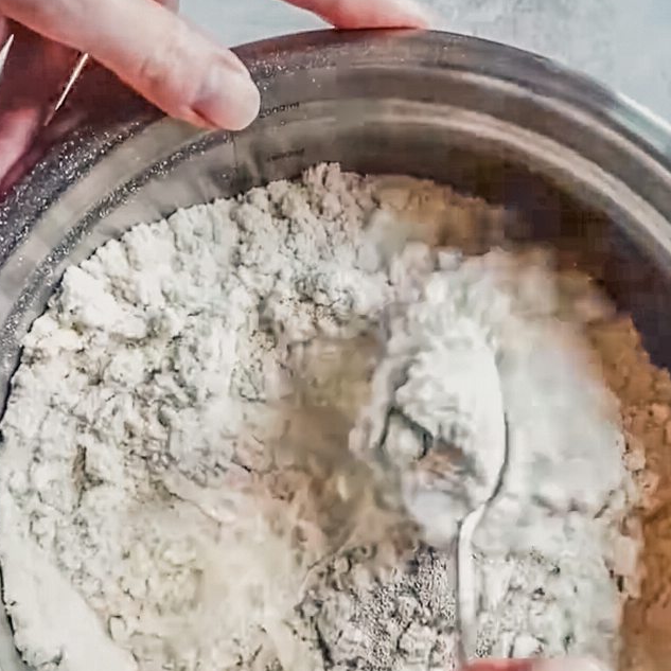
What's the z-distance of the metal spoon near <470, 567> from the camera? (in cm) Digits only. 53.2
